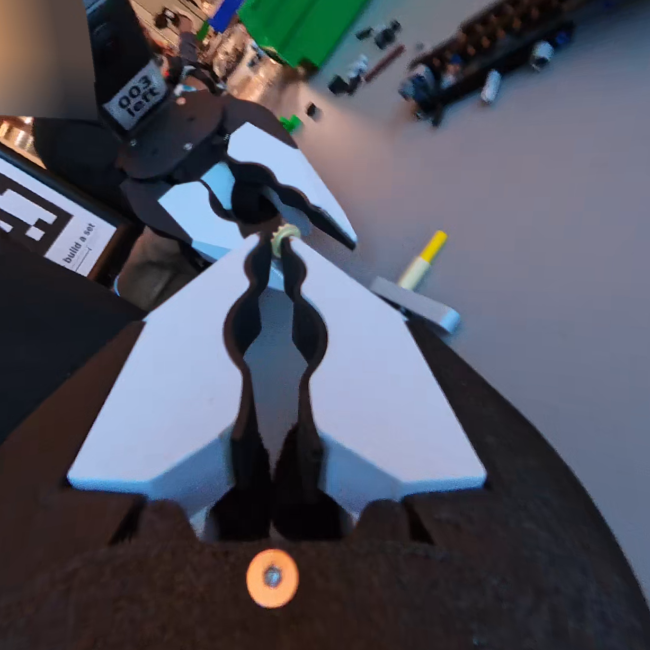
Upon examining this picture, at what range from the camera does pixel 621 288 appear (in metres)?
0.136

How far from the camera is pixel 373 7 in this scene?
16.94 inches

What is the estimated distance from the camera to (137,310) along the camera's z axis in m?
0.333

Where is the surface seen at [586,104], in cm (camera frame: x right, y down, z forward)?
(10.1, -8.9, 17.3)

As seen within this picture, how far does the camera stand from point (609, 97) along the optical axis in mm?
166

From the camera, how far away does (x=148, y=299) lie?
1.160 ft

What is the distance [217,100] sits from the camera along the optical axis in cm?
24.1

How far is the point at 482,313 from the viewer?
169mm

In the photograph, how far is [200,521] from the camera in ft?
0.275

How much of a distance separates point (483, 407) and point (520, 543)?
0.023 m

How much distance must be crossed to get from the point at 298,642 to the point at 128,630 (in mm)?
18

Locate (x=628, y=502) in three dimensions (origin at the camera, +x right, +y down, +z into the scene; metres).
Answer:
(0.071, 0.041, 0.115)

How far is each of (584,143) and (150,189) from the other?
208 millimetres

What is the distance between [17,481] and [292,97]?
1.852ft

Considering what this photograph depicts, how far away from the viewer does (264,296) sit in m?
0.322

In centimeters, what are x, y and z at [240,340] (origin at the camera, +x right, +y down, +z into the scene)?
(-2.1, 0.3, 9.9)
